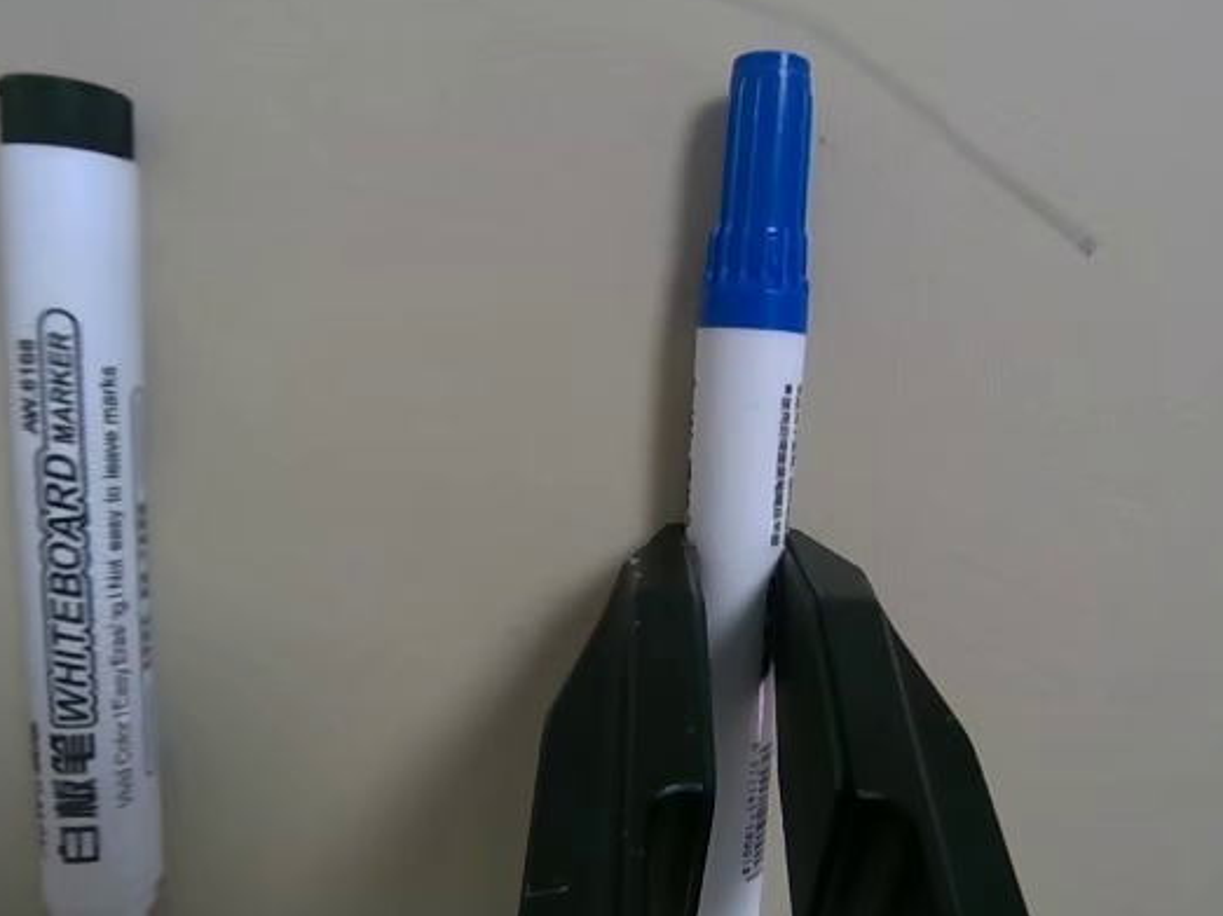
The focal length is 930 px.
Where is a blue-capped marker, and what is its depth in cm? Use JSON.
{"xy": [757, 207], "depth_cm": 11.3}
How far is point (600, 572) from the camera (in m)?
0.13
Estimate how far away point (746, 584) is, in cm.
11.3
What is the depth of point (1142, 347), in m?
0.13
